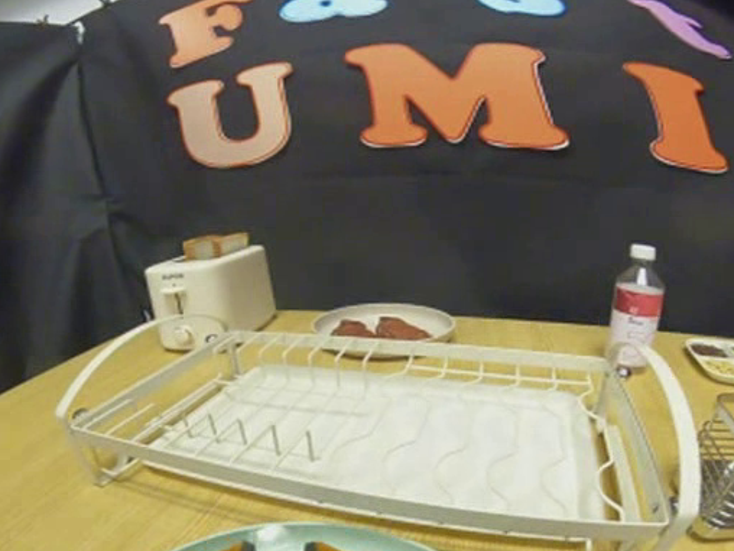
Q: Compute the depth of the surface at (163, 193) in camera coordinates. (in centimetres)
A: 96.6cm
Q: Compute the depth of the surface at (335, 47) in camera coordinates. (in centimetres)
A: 77.3cm
Q: Compute the depth of the cream toaster located at (210, 288) in camera coordinates. (in centimetres)
A: 61.7cm
Q: Compute the depth of the white dish rack located at (398, 440) in camera coordinates. (in centimetres)
A: 39.1cm
Q: Compute the depth of the surface at (405, 365) in camera coordinates. (in centimetres)
A: 58.7cm
Q: Compute the depth of the surface at (301, 373) in camera coordinates. (in centimetres)
A: 55.7cm
